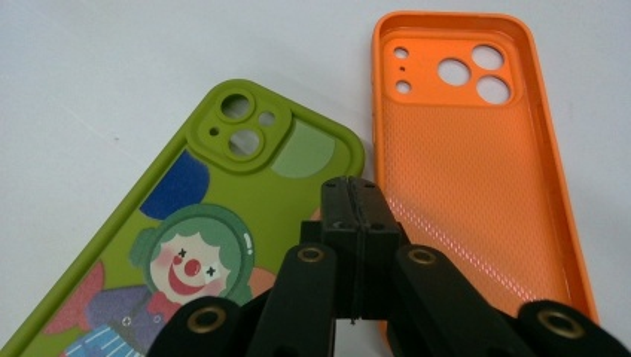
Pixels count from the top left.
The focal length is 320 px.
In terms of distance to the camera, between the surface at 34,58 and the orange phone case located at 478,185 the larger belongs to the surface at 34,58.
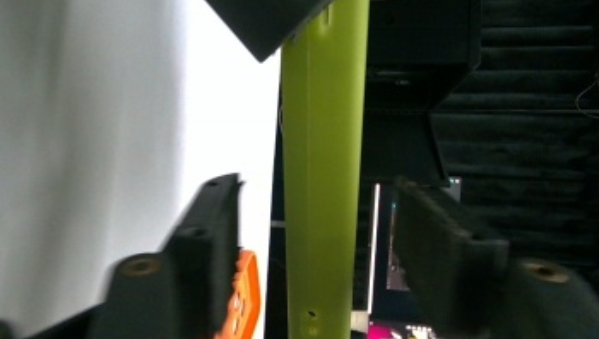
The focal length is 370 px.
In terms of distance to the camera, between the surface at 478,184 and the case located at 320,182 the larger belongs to the surface at 478,184.
